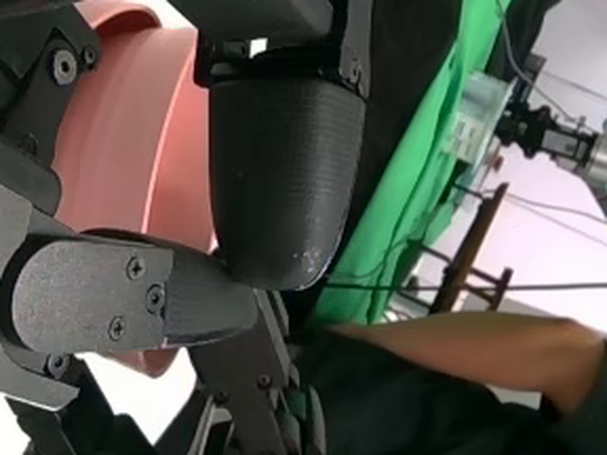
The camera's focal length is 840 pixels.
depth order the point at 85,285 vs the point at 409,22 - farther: the point at 409,22
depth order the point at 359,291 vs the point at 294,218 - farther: the point at 359,291
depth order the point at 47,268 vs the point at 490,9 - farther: the point at 490,9
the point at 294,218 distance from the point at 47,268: 47 mm
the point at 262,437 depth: 241 mm
